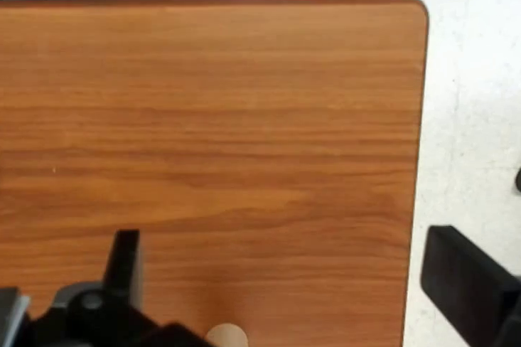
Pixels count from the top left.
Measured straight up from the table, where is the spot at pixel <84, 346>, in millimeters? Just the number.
244
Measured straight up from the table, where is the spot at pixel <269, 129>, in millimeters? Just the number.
0
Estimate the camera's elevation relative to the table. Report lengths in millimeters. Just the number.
340
